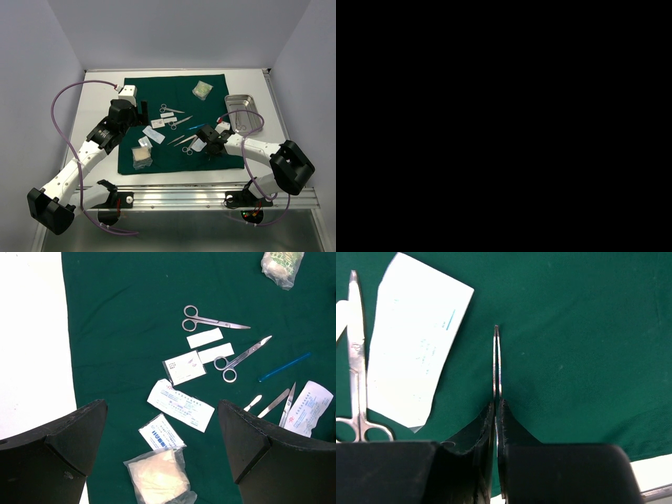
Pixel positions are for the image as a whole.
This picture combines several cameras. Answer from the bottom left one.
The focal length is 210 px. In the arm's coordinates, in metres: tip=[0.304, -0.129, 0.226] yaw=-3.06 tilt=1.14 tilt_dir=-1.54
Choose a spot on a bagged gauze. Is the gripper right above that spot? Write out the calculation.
Bagged gauze: pixel (157, 477)
Going straight down, the gripper lands at: (153, 420)
Error right in the picture ≈ 0.008 m
Error up in the picture ≈ -0.087 m
Picture right, in the arm's axes = (cos(yaw), sin(yaw)) = (cos(-3.06), sin(-3.06)) = (-0.997, -0.082)
Picture up, in the arm's axes = (-sin(yaw), cos(yaw)) = (0.082, -0.997)
Move = error right × picture right + error up × picture up = 0.008 × (-0.997, -0.082) + (-0.087) × (0.082, -0.997) = (-0.015, 0.086) m
New position = tip + move = (0.304, -0.129) + (-0.015, 0.086) = (0.289, -0.043) m
Length of the move = √((-0.015)² + 0.086²) = 0.087 m
Lined up (within 0.02 m)? 0.087 ≥ 0.02, so no
